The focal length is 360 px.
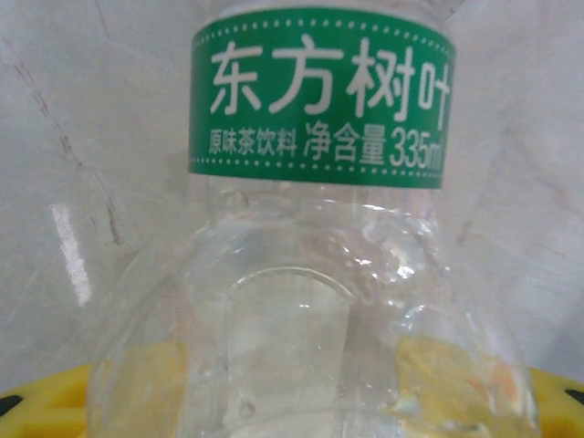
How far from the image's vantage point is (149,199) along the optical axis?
0.095m

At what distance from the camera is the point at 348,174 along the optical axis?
0.069m

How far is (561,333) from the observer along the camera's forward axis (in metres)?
0.124

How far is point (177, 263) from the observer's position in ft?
0.316

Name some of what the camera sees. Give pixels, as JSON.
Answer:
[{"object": "clear green-labelled bottle", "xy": [310, 274]}]

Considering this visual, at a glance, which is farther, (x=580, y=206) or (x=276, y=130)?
(x=580, y=206)

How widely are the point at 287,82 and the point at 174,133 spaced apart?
42mm

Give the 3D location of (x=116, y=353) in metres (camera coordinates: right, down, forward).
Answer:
(-0.044, 0.034, 0.092)

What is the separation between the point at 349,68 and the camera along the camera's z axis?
0.065 metres

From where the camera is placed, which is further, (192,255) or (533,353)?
(533,353)

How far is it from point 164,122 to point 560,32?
0.404ft

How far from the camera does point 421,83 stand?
0.070 metres

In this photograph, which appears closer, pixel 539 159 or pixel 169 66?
pixel 169 66

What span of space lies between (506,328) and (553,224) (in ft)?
0.126

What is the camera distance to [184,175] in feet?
0.316

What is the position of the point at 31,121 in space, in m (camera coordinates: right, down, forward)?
(-0.064, -0.025, 0.088)

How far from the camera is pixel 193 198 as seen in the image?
0.098m

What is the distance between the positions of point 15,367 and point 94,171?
56mm
